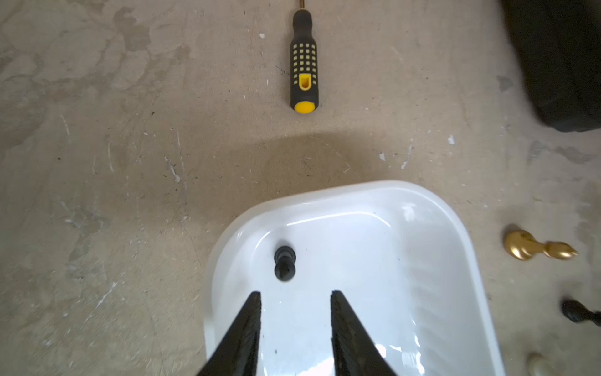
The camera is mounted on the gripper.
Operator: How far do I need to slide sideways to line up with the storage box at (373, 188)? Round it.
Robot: 2 inches to the right.
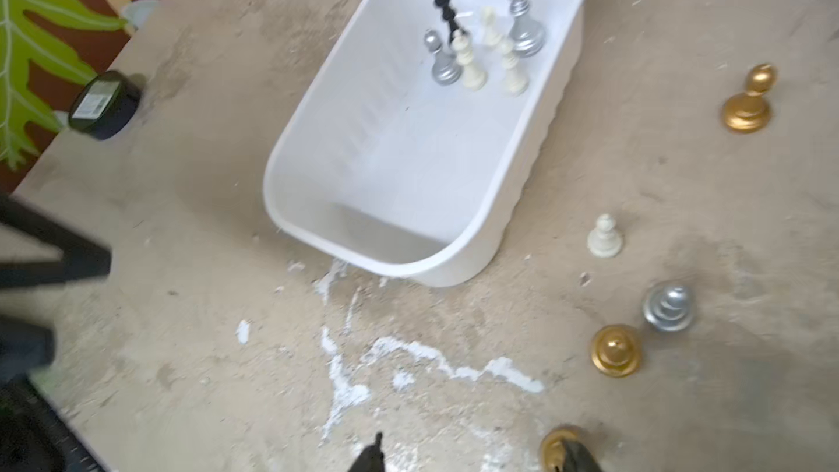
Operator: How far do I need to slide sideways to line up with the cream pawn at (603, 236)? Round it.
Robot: 3 inches to the right.
